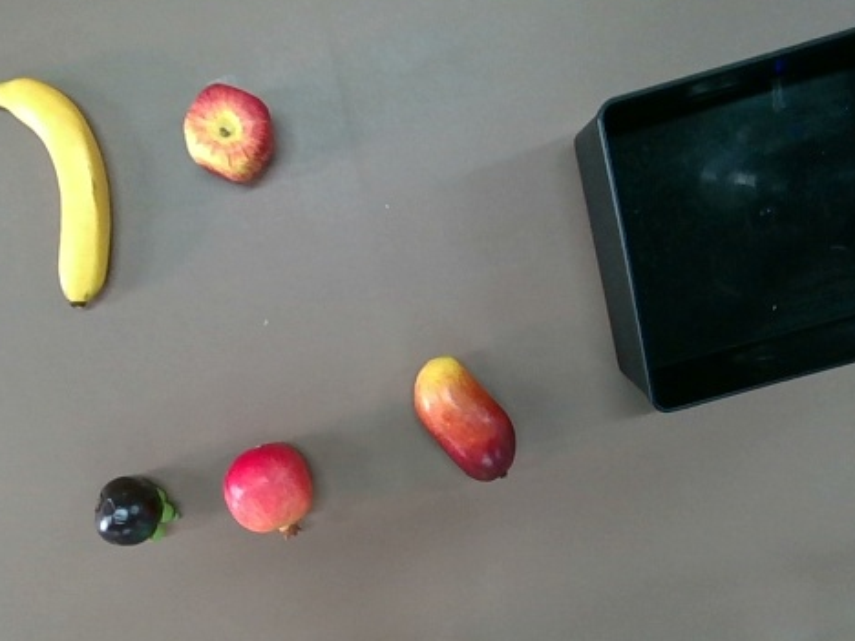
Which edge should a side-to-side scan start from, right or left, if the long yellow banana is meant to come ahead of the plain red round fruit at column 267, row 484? left
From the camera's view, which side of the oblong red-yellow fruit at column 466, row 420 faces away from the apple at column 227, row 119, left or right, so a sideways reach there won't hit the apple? right
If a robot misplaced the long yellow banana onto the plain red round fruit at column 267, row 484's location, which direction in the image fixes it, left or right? left
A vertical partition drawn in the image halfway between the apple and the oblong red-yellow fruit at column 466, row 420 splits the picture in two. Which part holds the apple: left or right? left
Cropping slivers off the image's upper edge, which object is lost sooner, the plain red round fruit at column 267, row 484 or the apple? the apple
